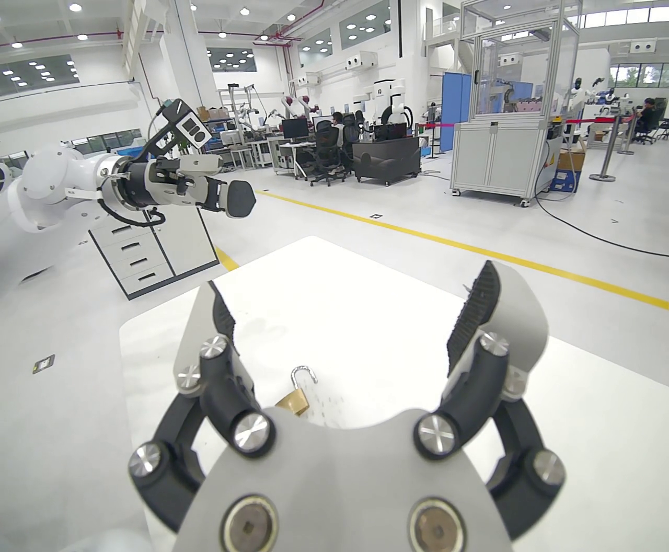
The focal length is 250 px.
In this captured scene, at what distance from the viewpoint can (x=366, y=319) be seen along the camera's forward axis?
513mm

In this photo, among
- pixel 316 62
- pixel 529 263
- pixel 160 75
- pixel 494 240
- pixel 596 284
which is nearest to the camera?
pixel 596 284

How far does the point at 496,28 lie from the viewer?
228.0cm

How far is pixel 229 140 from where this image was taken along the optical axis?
5.968 meters

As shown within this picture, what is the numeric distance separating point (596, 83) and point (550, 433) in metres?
7.246

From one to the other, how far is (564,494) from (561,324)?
1404mm

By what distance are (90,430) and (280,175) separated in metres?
5.876

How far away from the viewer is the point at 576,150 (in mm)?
2839

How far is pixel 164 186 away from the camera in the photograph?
30.5 cm

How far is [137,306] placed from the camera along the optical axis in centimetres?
201.9

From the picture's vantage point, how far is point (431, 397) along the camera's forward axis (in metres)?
0.358

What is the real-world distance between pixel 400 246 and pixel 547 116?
6.227ft

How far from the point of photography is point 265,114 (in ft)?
21.213

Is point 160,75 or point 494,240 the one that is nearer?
point 494,240

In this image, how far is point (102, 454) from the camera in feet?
3.434

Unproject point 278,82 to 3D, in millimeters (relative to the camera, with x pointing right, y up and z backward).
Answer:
(-1775, 5235, -7034)

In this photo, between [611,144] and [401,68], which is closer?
[611,144]

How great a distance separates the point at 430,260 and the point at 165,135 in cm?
196.8

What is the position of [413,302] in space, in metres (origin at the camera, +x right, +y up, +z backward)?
(0.159, -0.084, -0.539)

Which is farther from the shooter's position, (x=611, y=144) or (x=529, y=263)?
(x=611, y=144)

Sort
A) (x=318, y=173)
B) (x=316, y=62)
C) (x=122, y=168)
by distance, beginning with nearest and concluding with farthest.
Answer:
(x=122, y=168) < (x=318, y=173) < (x=316, y=62)

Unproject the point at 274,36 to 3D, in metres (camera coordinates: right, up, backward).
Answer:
(-1.853, 6.309, -6.621)

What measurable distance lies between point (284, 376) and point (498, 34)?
350.8 centimetres
